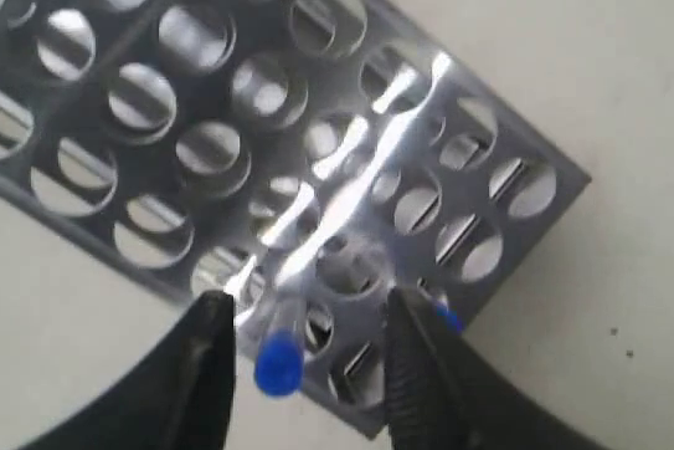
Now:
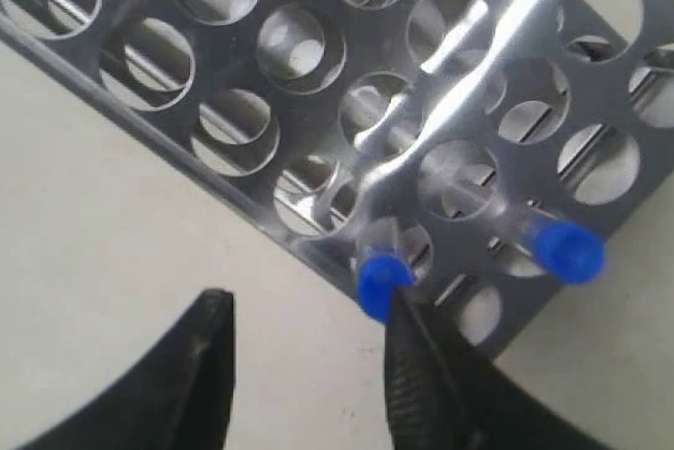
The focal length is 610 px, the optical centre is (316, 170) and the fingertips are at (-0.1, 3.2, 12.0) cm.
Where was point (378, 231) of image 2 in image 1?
[284, 309]
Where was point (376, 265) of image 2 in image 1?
[275, 345]
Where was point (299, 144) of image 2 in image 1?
[211, 240]
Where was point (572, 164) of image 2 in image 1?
[452, 249]
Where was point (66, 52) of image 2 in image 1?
[0, 170]
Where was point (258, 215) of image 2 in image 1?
[178, 300]
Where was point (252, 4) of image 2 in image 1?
[168, 125]
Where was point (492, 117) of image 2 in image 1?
[380, 213]
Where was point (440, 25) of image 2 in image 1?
[331, 139]
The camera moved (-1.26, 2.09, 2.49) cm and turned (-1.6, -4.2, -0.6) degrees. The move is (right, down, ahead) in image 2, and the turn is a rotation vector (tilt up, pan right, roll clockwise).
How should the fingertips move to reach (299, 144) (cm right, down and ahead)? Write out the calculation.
Same point in image 1: (211, 240)
Lens distortion: small
Corrected for the turn = (211, 240) rotated by (1.6, 4.2, 0.6) degrees = (256, 221)
Disparity in y = 221 - 144 = 77 px
Pixels from centre = 221 - 170 = 51 px
Depth = (focal length * move down - pixels from centre * move ahead) / disparity = (610 * 2.09 - 51 * 2.49) / 77 = (1274.9 - 126.99) / 77 = 1147.91 / 77 = 14.9 cm
Right of the camera = (x - centre x) * depth / focal length = (299 - 316) * 14.9 / 610 = -0.4 cm
Down from the camera = (y - centre y) * depth / focal length = (144 - 170) * 14.9 / 610 = -0.6 cm
Offset = (right, down, depth) - fingertips = (-0.4, -0.6, 14.9) - (-0.1, 3.2, 12.0) = (-0.3, -3.8, 2.9) cm
Between the fingers? no
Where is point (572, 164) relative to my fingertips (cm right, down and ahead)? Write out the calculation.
Same point in image 1: (452, 249)
Lens distortion: small
Corrected for the turn = (452, 249) rotated by (1.6, 4.2, 0.6) degrees = (499, 235)
Disparity in x = 499 - 572 = -73 px
Pixels from centre = 499 - 316 = 183 px
Depth = (focal length * move right - pixels from centre * move ahead) / disparity = (610 * (-1.26) - 183 * 2.49) / (-73) = (-768.6 - 455.67) / (-73) = -1224.27 / (-73) = 16.8 cm
Right of the camera = (x - centre x) * depth / focal length = (572 - 316) * 16.8 / 610 = 7.1 cm
Down from the camera = (y - centre y) * depth / focal length = (164 - 170) * 16.8 / 610 = -0.2 cm
Offset = (right, down, depth) - fingertips = (7.1, -0.2, 16.8) - (-0.1, 3.2, 12.0) = (7.2, -3.4, 4.8) cm
Between the fingers? no
